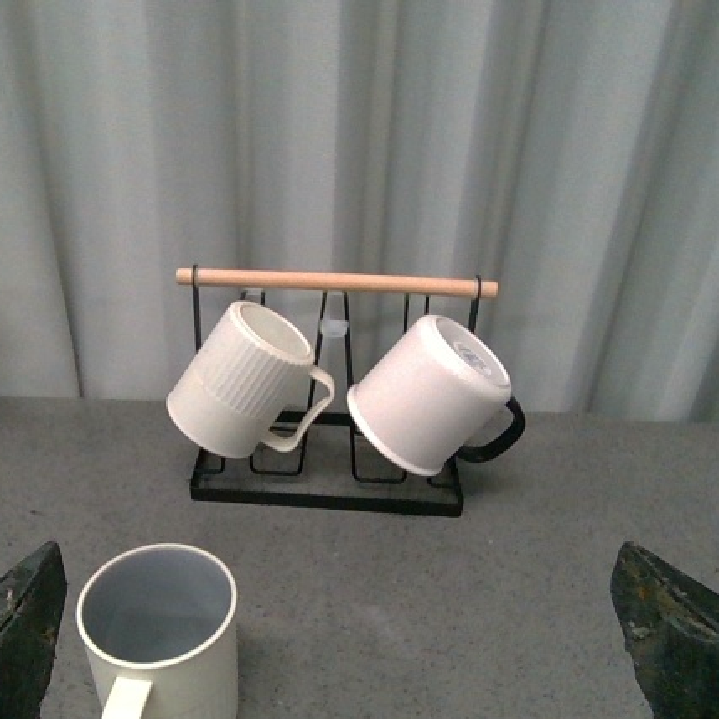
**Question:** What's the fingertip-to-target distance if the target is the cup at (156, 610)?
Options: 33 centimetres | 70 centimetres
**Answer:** 33 centimetres

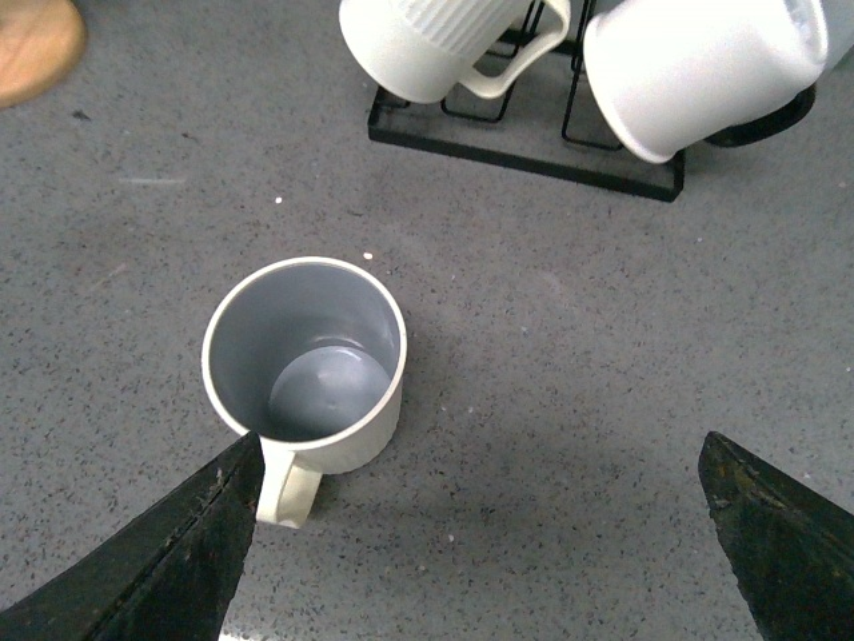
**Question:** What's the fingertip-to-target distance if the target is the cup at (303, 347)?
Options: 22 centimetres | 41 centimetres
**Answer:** 22 centimetres

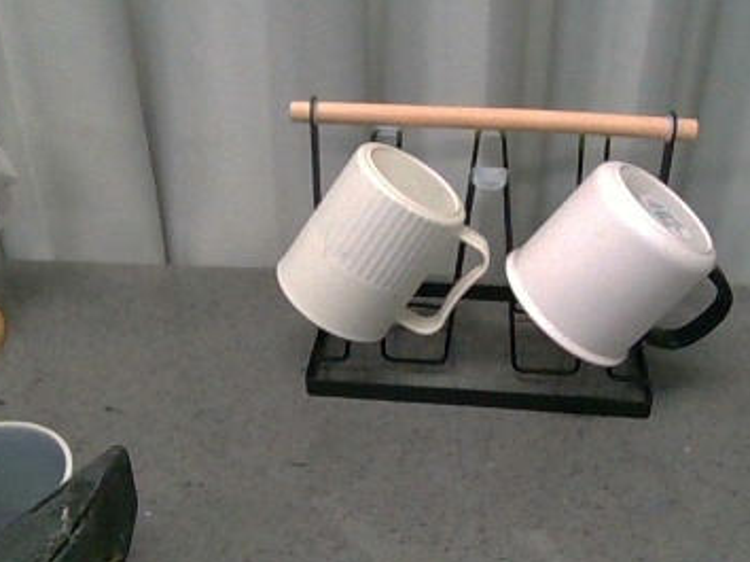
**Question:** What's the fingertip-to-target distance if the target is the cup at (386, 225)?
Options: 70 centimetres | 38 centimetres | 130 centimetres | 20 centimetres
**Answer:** 38 centimetres

